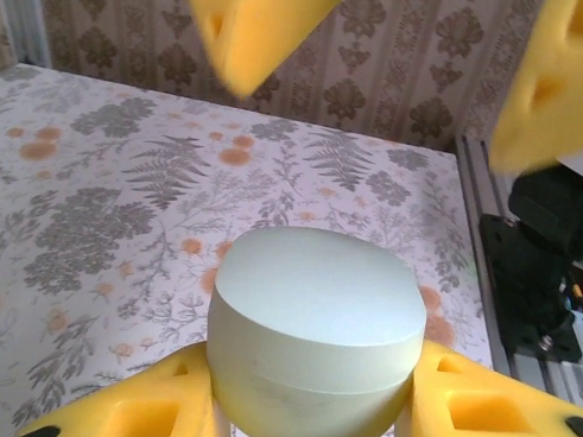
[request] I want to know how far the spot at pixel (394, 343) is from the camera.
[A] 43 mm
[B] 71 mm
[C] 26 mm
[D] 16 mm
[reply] [B]
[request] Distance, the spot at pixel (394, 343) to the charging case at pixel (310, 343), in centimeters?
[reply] 1.3 cm
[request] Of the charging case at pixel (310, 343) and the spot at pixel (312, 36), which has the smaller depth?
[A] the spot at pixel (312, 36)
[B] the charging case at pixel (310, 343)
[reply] [B]
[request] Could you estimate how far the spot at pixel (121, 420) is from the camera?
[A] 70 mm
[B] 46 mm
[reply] [A]
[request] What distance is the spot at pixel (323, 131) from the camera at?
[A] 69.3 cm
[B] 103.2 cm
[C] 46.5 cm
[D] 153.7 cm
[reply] [A]
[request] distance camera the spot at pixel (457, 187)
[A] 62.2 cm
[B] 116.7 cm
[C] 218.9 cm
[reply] [A]
